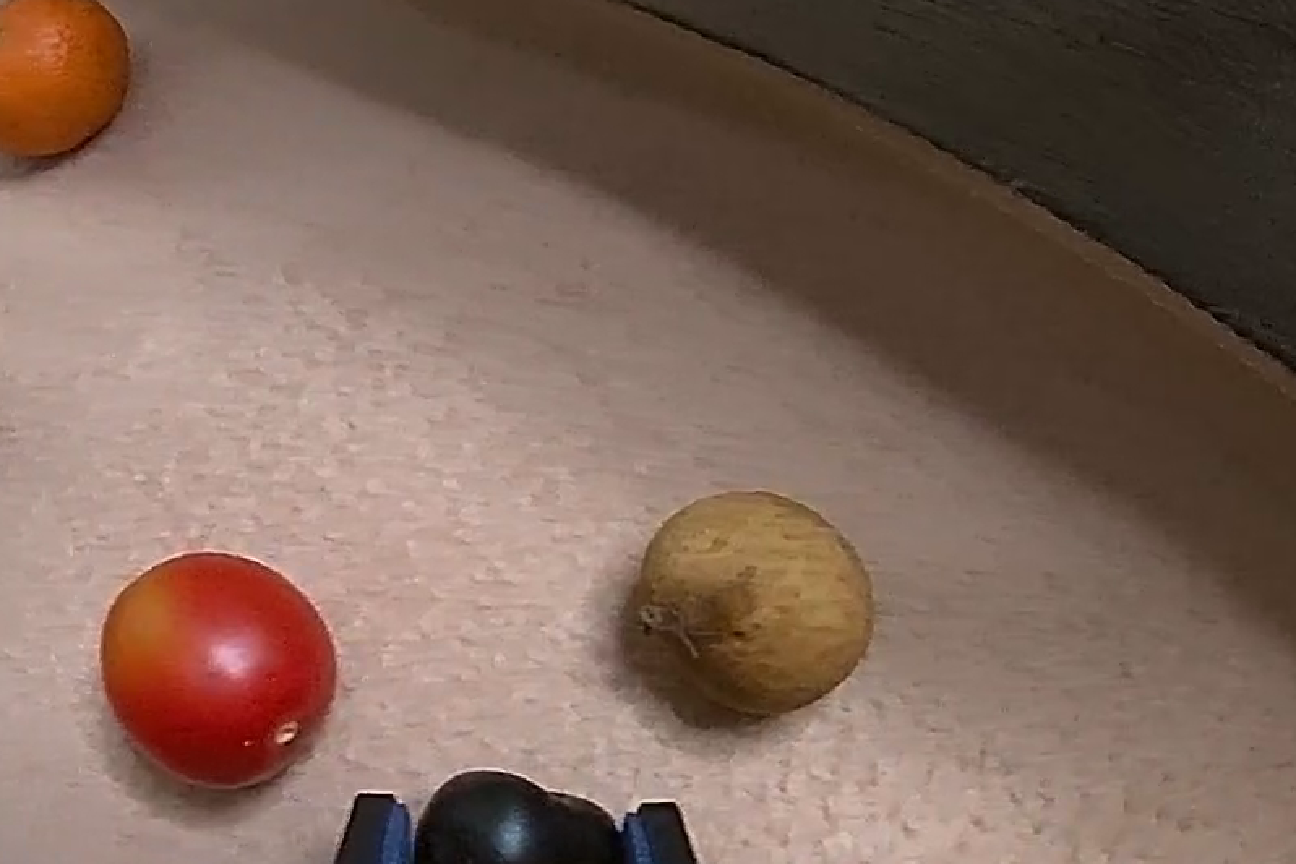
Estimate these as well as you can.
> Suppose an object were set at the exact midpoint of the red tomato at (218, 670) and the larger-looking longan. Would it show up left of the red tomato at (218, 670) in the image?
No
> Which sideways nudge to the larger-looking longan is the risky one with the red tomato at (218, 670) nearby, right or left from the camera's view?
Left
